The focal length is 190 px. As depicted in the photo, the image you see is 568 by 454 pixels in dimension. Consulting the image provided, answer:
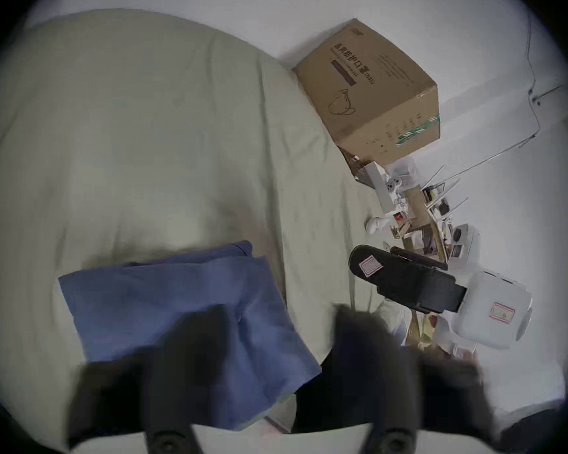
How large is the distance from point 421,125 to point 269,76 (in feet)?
2.251

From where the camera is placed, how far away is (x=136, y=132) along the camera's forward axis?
0.175m

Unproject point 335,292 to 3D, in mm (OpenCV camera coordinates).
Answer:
(103, 129, 345)

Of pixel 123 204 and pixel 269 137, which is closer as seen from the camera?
pixel 123 204

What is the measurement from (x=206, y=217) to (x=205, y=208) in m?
0.012

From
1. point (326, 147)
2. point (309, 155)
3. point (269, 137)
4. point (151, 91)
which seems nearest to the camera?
point (151, 91)

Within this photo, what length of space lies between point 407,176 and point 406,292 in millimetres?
1291

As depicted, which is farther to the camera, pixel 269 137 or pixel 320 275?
pixel 269 137

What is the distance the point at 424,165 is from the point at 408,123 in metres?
1.967

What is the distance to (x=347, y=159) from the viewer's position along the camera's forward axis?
71.7 cm

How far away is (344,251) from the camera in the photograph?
420mm

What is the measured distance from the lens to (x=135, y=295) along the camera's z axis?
122 mm

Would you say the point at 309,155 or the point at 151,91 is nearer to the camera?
the point at 151,91

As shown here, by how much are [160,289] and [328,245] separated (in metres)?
0.316

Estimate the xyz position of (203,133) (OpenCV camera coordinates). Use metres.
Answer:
(-0.126, -0.148, 0.254)

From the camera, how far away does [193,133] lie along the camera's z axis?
9.46 inches

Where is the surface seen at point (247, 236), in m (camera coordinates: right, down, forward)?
(-0.049, 0.012, 0.250)

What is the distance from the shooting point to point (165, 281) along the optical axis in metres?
0.145

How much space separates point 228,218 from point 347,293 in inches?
11.54

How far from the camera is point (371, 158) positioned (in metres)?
0.866

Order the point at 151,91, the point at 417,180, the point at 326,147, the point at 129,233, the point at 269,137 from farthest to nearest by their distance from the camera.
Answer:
the point at 417,180 → the point at 326,147 → the point at 269,137 → the point at 151,91 → the point at 129,233

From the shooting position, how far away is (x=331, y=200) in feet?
1.514

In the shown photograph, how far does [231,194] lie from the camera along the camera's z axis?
0.254 metres
